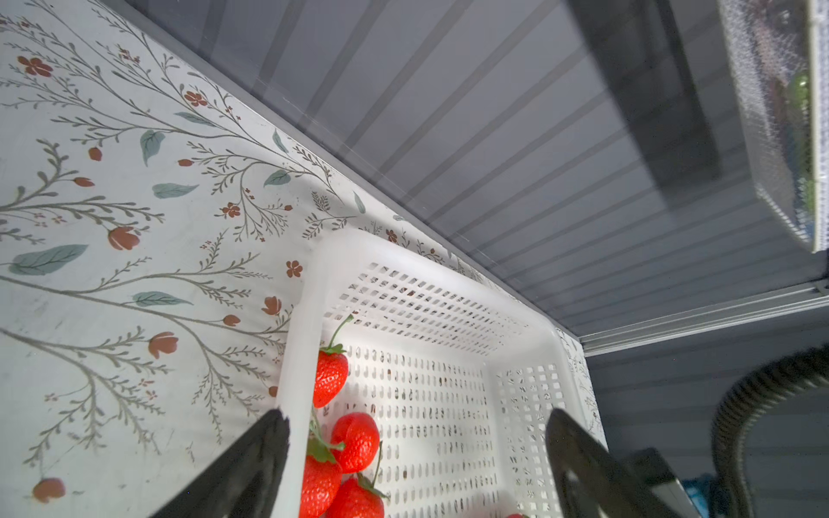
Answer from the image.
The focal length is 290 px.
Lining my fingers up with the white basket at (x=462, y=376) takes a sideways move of 62mm right.
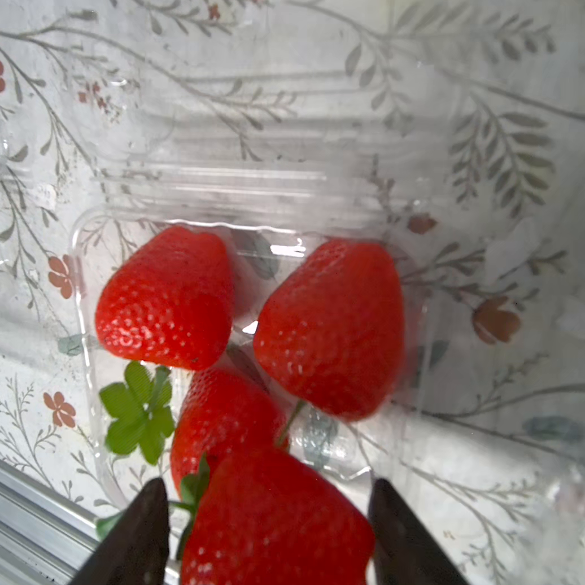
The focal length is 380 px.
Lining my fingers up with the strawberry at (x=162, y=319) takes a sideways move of 30mm left.
